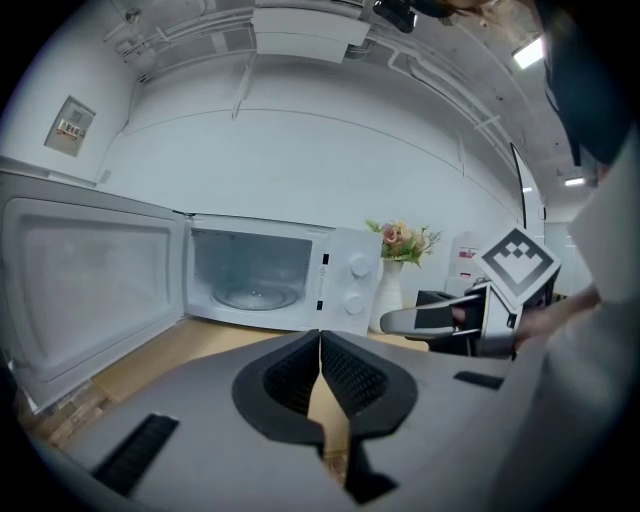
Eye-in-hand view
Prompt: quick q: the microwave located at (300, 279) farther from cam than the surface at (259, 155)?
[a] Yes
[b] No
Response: [b] No

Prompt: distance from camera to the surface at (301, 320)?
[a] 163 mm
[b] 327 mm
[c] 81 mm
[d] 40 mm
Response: [b] 327 mm

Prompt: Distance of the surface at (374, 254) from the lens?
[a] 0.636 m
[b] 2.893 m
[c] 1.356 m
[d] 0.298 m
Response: [d] 0.298 m

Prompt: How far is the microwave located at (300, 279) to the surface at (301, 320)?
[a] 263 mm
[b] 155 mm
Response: [a] 263 mm

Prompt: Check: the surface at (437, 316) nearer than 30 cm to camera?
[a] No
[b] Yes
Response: [b] Yes

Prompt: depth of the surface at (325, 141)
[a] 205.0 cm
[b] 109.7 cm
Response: [b] 109.7 cm

